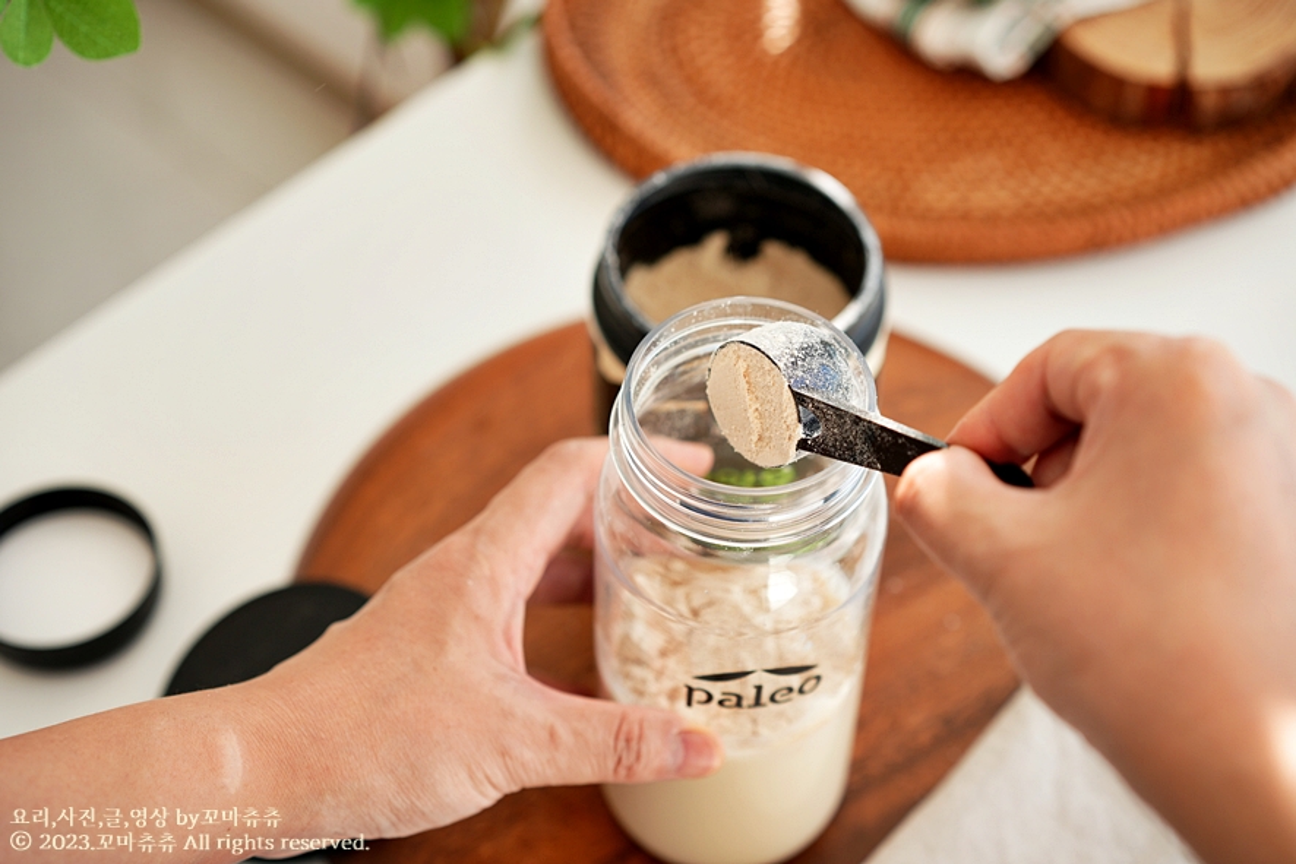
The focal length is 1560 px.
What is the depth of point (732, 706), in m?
0.419
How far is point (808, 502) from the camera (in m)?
0.380
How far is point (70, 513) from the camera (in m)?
0.533
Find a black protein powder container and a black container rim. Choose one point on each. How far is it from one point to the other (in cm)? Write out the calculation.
Black protein powder container: pixel (748, 224), depth ≈ 51.1 cm
Black container rim: pixel (749, 163), depth ≈ 49.6 cm
Offset in the image plane ≈ 1.7 cm
Depth offset = 51.1 - 49.6 = 1.5 cm
Total distance = √(offset in the image plane² + depth offset²) = √(1.7² + 1.5²) = 2.3 cm
